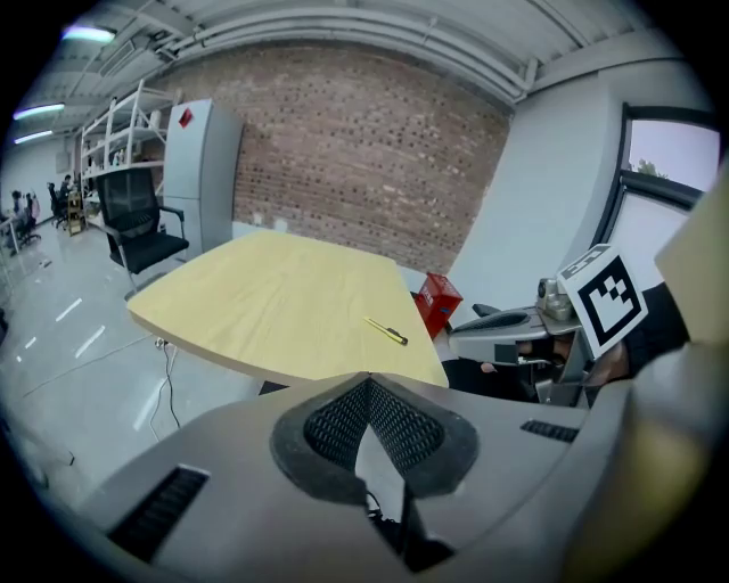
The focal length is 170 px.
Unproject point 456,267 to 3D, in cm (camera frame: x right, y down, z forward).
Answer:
(102.0, -24.6, 179.6)

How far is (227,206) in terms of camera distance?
138.8 centimetres

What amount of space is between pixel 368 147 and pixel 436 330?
170.5cm

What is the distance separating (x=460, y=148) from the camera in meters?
1.23

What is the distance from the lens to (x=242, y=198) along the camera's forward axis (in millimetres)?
1474

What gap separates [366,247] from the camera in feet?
5.84

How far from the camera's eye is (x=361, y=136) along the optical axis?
1.23 m

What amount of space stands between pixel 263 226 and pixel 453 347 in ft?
6.69

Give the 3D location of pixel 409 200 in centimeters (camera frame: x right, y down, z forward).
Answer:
(42.5, -85.1, 152.9)

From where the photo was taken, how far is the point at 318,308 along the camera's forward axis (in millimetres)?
315

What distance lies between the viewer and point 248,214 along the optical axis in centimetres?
157.0

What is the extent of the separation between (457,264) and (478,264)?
347mm

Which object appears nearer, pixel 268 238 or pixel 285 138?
pixel 268 238

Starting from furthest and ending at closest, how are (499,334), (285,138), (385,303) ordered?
(285,138) > (385,303) > (499,334)

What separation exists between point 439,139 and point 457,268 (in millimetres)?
1321

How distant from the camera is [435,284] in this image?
1246mm

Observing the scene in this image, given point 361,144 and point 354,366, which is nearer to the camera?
point 354,366

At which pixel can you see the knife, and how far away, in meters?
(387,331), 0.303 meters
